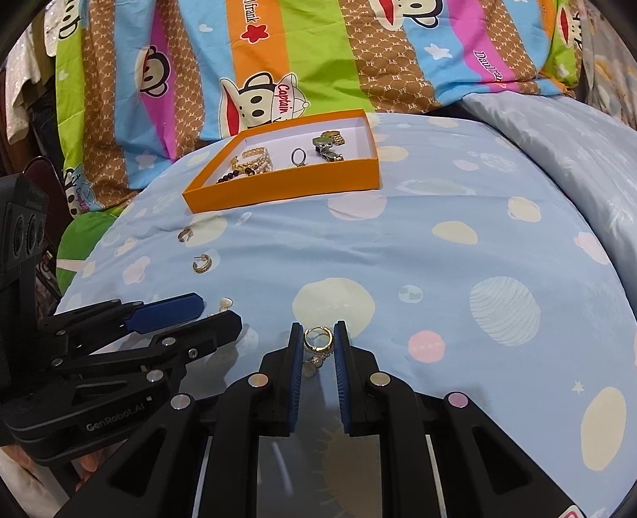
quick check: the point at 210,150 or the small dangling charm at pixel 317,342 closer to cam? the small dangling charm at pixel 317,342
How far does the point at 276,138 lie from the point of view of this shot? around 39.1 centimeters
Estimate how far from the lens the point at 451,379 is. around 10.3 centimeters
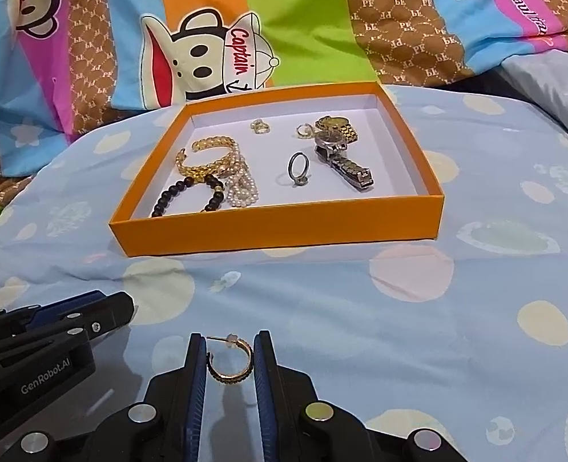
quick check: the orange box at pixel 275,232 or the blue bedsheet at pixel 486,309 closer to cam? the blue bedsheet
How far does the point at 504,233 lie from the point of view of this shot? around 19.8 centimeters
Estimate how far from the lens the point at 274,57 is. around 49.7 centimeters
